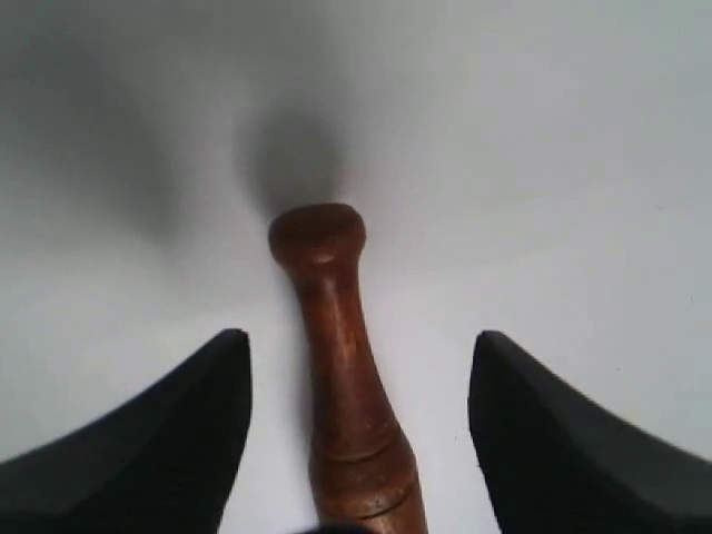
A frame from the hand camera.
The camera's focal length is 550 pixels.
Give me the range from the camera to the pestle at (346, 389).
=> 14.3 cm
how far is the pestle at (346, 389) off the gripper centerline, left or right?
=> left by 0.3 cm
